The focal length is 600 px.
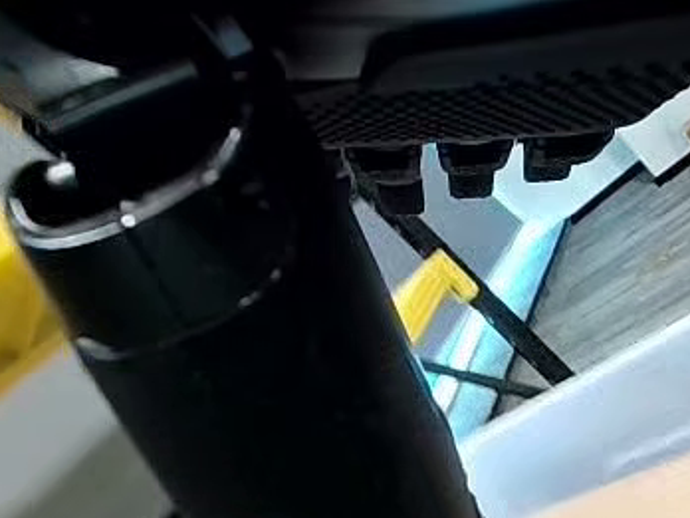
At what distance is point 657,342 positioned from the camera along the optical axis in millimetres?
373

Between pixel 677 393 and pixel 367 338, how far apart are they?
0.39 m

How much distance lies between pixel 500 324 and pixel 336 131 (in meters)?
0.85

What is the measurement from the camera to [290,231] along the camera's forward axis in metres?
0.06

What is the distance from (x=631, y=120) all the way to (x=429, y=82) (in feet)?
0.09

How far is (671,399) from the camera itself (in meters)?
0.37

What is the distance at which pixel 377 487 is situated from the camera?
64 millimetres

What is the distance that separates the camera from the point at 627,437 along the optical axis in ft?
1.30

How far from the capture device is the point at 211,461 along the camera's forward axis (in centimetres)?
6.0

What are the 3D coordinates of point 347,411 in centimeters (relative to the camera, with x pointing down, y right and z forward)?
(1.6, 0.0, 6.0)

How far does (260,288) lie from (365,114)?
0.03m

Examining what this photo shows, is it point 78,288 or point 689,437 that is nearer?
point 78,288

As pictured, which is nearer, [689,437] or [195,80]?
[195,80]

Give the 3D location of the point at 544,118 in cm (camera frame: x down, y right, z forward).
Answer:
(-1.6, 2.3, 7.1)

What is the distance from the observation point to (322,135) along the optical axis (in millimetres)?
74

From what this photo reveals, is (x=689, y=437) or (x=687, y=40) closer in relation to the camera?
(x=687, y=40)

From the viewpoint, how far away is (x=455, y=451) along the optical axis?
0.241ft

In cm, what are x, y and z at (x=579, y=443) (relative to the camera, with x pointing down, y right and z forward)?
(13.8, 17.7, 42.1)

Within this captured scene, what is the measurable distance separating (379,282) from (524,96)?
2.5cm

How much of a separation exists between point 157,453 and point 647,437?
41.7 cm

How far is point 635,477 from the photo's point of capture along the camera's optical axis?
1.249ft
